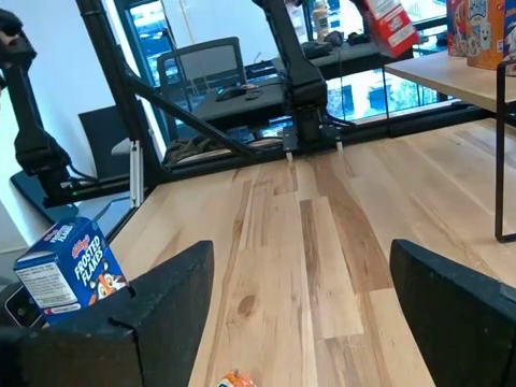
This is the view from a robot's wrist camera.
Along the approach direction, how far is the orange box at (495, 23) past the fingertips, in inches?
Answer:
13.7
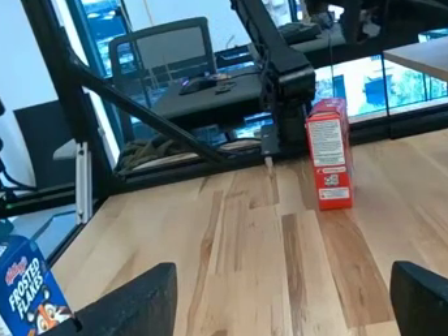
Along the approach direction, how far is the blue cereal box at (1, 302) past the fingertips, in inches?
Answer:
6.2
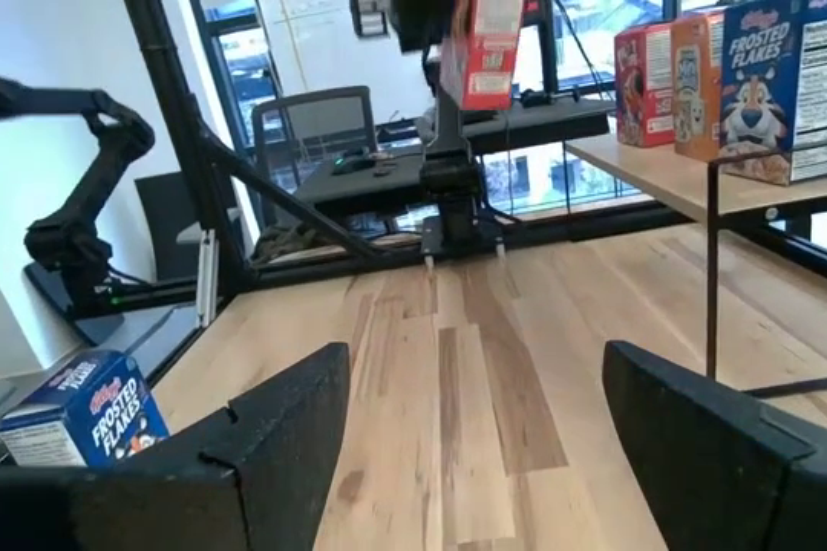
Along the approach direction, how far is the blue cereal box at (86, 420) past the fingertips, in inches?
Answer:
5.7
